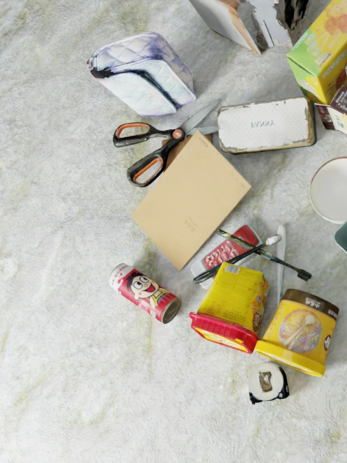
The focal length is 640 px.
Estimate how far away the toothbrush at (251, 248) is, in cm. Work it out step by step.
Edges: (217, 229), (311, 277)
Actual size parallel to the image plane ~ 18.2 cm
Apparent size = sqrt((311 - 217)**2 + (277 - 229)**2) = 106 px
Depth = focal length * actual size / apparent size = 640 * 18.2 / 106 = 109.9 cm
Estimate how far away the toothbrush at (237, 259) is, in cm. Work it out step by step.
Edges: (193, 279), (280, 235)
Actual size parallel to the image plane ~ 16.9 cm
Apparent size = sqrt((280 - 193)**2 + (279 - 235)**2) = 97 px
Depth = focal length * actual size / apparent size = 640 * 16.9 / 97 = 111.5 cm
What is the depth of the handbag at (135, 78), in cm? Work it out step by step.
Edges: (118, 40), (174, 113)
Actual size parallel to the image plane ~ 16.5 cm
Apparent size = sqrt((174 - 118)**2 + (113 - 40)**2) = 92 px
Depth = focal length * actual size / apparent size = 640 * 16.5 / 92 = 114.8 cm
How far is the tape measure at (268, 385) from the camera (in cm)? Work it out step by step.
Edges: (268, 361), (268, 401)
Actual size parallel to the image plane ~ 6.6 cm
Apparent size = 401 - 361 = 40 px
Depth = focal length * actual size / apparent size = 640 * 6.6 / 40 = 105.6 cm
